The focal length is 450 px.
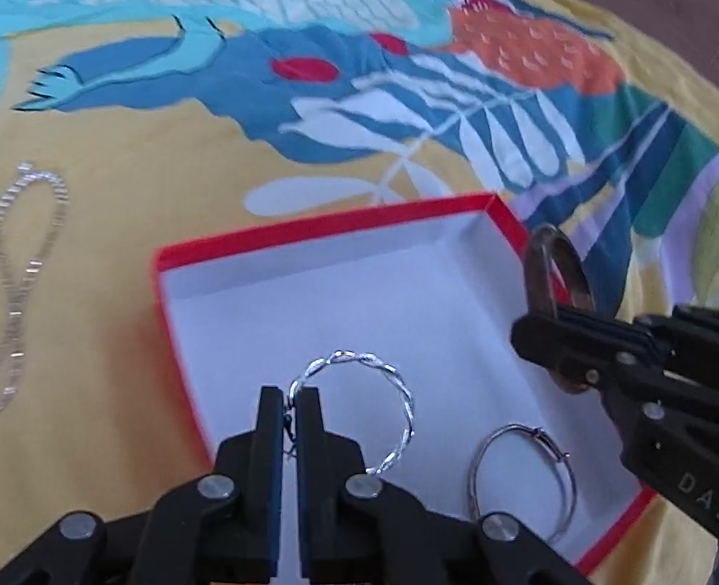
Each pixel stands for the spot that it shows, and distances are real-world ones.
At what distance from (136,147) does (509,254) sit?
0.794 ft

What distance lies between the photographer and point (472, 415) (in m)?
0.22

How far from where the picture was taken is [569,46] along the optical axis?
1.533 feet

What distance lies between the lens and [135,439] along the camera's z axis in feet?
0.52

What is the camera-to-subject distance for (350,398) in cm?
20.2

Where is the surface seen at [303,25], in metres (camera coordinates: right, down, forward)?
(-0.052, -0.290, 0.418)

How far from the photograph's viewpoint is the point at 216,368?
7.47 inches

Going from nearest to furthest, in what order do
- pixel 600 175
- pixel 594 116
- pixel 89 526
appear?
pixel 89 526
pixel 600 175
pixel 594 116

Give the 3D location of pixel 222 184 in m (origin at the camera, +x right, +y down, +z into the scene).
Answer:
(-0.080, -0.064, 0.248)

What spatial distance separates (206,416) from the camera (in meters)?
0.18

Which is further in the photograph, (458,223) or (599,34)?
(599,34)

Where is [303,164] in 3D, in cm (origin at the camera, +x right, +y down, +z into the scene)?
(-3.5, -8.2, 27.7)

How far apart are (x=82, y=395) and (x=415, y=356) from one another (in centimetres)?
16.1

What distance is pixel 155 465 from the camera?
155 mm

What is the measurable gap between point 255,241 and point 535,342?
0.413 ft

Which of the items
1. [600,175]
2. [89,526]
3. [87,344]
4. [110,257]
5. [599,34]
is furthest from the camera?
[599,34]

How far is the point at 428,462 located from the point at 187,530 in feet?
0.50

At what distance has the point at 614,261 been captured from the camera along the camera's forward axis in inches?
11.90

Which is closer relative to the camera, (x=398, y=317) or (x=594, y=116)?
(x=398, y=317)

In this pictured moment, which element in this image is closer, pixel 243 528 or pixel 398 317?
pixel 243 528

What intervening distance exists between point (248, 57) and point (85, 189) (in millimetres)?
210

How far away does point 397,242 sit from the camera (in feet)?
0.83

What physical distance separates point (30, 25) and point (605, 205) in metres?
0.60
